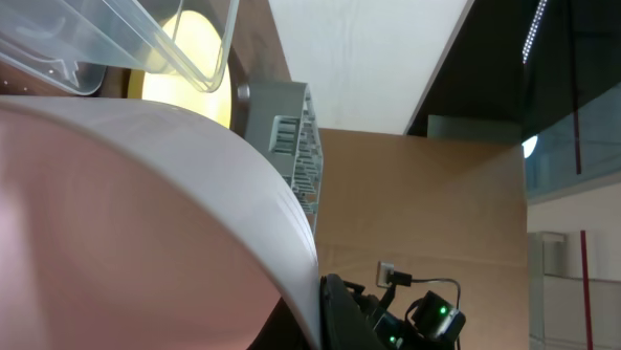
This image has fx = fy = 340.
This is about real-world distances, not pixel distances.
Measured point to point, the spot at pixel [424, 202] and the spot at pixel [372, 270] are 284 mm apart.
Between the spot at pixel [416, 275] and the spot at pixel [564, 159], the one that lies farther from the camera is the spot at pixel [564, 159].
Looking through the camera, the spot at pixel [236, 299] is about 140 mm away.
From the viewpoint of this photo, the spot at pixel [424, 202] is 1132 mm away.
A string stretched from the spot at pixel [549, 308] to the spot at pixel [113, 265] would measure 3137 mm.
